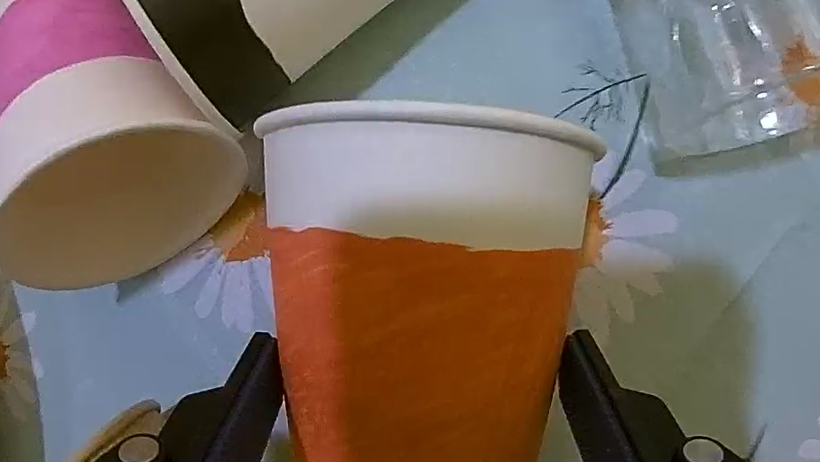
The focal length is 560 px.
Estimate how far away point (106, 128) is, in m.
0.103
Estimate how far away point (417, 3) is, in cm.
16.8
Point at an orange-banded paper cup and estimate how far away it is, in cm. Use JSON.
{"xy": [424, 237], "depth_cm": 8.8}
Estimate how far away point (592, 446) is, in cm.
9.1
